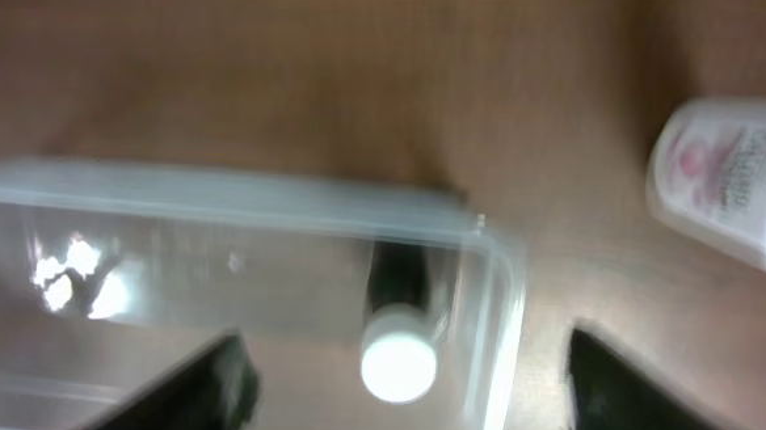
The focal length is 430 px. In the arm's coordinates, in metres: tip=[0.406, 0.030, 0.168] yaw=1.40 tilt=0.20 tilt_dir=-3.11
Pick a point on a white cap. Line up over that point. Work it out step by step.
White cap: at (398, 346)
Going straight down, the gripper lands at: (403, 189)
Gap right in the picture: about 0.001 m
Gap up in the picture: about -0.038 m
Picture right, in the arm's axes = (cos(yaw), sin(yaw)) = (cos(1.40), sin(1.40)) = (0.170, 0.985)
Picture up, in the arm's axes = (-sin(yaw), cos(yaw)) = (-0.985, 0.170)
Move = gap right * picture right + gap up * picture up = 0.001 * (0.170, 0.985) + (-0.038) * (-0.985, 0.170) = (0.038, -0.005) m
Goal = tip + move = (0.406, 0.030) + (0.038, -0.005) = (0.444, 0.025) m
Length of the move = sqrt(0.038^2 + (-0.005)^2) = 0.038 m
Lined up before the move (within 0.02 m)? 0.038 >= 0.02, so no
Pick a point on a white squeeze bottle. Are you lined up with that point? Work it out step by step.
White squeeze bottle: at (729, 176)
Going straight down, the gripper lands at: (403, 189)
Gap right in the picture: about 0.148 m
Gap up in the picture: about 0.023 m
Picture right, in the arm's axes = (cos(yaw), sin(yaw)) = (cos(1.40), sin(1.40)) = (0.170, 0.985)
Picture up, in the arm's axes = (-sin(yaw), cos(yaw)) = (-0.985, 0.170)
Move = gap right * picture right + gap up * picture up = 0.148 * (0.170, 0.985) + 0.023 * (-0.985, 0.170) = (0.003, 0.150) m
Goal = tip + move = (0.406, 0.030) + (0.003, 0.150) = (0.409, 0.180) m
Length of the move = sqrt(0.003^2 + 0.150^2) = 0.150 m
Lined up (within 0.02 m)? 0.150 >= 0.02, so no
